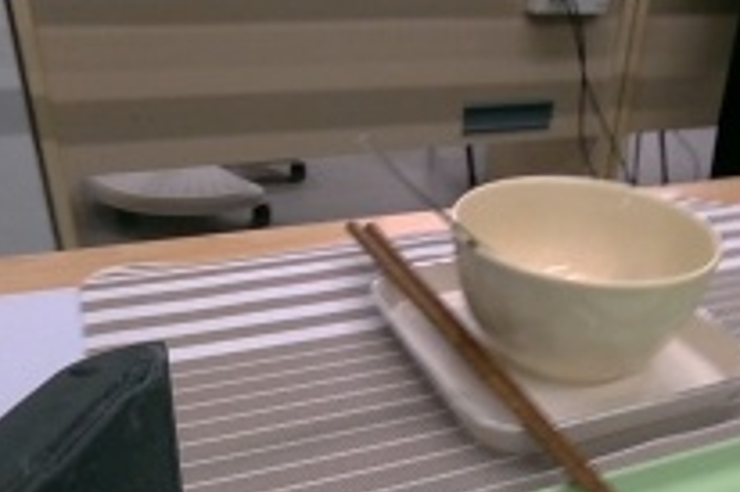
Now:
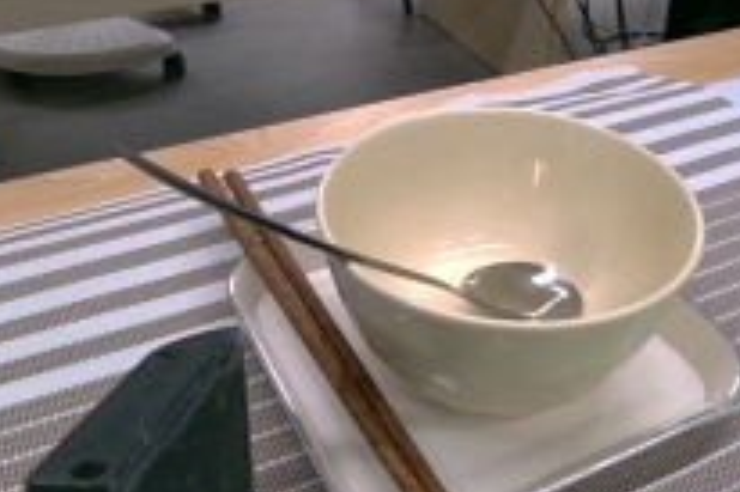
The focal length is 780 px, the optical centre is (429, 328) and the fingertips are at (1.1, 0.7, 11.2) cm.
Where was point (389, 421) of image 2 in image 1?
[495, 363]
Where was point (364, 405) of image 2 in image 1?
[476, 354]
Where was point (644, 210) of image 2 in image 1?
[678, 245]
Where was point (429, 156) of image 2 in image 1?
[523, 206]
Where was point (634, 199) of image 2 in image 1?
[671, 239]
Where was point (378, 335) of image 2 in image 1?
[490, 312]
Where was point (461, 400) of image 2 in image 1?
[546, 362]
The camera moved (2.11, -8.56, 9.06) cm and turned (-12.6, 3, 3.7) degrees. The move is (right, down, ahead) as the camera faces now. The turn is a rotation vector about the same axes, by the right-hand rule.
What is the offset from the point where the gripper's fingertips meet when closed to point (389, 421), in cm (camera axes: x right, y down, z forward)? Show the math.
Match in image 1: (495, 363)
Lens distortion: small
With the camera's turn undone = (495, 363) rotated by (12.6, -3, -3.7) degrees = (451, 187)
Shift in y = 187 − 421 = -234 px
Pixels from centre = 187 − 328 = -141 px
Depth = (focal length × move down − pixels from centre × move ahead) ÷ shift = (780 × (-8.56) − (-141) × 9.06) ÷ (-234) = (-6676.8 − (-1277.46)) ÷ (-234) = -5399.34 ÷ (-234) = 23.1 cm
Right of the camera = (x − centre x) × depth ÷ focal length = (389 − 429) × 23.1 ÷ 780 = -1.2 cm
Down from the camera = (y − centre y) × depth ÷ focal length = (421 − 328) × 23.1 ÷ 780 = 2.8 cm
Offset = (right, down, depth) − fingertips = (-1.2, 2.8, 23.1) − (1.1, 0.7, 11.2) = (-2.3, 2.1, 11.9) cm
Would closing now pinch that exact spot? no
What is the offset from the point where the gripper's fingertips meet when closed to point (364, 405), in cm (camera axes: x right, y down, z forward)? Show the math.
Match in image 1: (476, 354)
Lens distortion: small
With the camera's turn undone = (476, 354) rotated by (12.6, -3, -3.7) degrees = (431, 179)
Shift in y = 179 − 405 = -226 px
Pixels from centre = 179 − 328 = -149 px
Depth = (focal length × move down − pixels from centre × move ahead) ÷ shift = (780 × (-8.56) − (-149) × 9.06) ÷ (-226) = (-6676.8 − (-1349.94)) ÷ (-226) = -5326.86 ÷ (-226) = 23.6 cm
Right of the camera = (x − centre x) × depth ÷ focal length = (364 − 429) × 23.6 ÷ 780 = -2.0 cm
Down from the camera = (y − centre y) × depth ÷ focal length = (405 − 328) × 23.6 ÷ 780 = 2.3 cm
Offset = (right, down, depth) − fingertips = (-2.0, 2.3, 23.6) − (1.1, 0.7, 11.2) = (-3.1, 1.6, 12.4) cm
Would closing now pinch that exact spot? no
